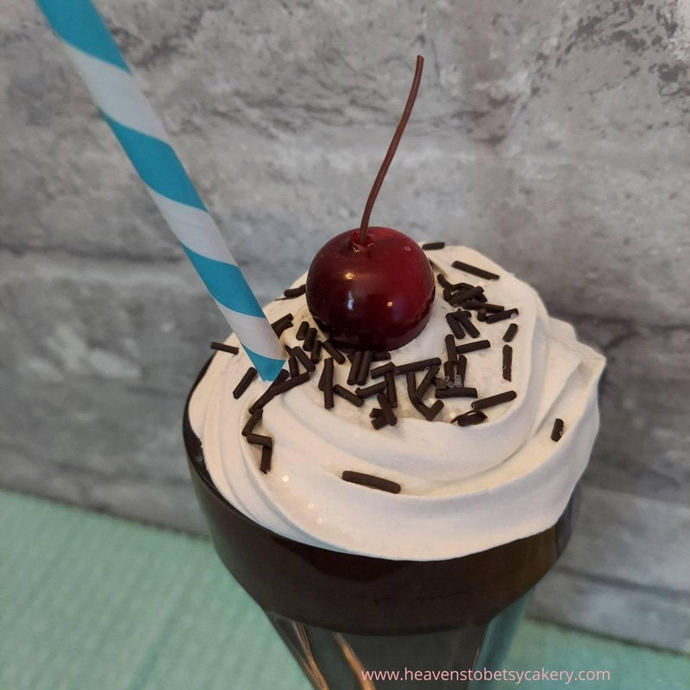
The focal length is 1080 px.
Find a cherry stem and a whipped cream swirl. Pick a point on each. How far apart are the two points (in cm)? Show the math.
Cherry stem: at (392, 150), depth ~ 21.0 cm
Whipped cream swirl: at (414, 450), depth ~ 20.5 cm
Gap in the image plane ~ 5.8 cm
Depth gap = 21.0 - 20.5 = 0.5 cm
Total distance = sqrt(gap in the image plane**2 + depth gap**2) = sqrt(5.8**2 + 0.5**2) = 5.8 cm
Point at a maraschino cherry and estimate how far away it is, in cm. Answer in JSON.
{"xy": [373, 275], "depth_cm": 20.9}
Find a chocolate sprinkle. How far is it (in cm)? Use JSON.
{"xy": [371, 481], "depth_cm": 20.1}
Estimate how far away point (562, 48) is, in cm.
22.9
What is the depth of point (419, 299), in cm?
21.2
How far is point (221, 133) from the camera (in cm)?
26.6
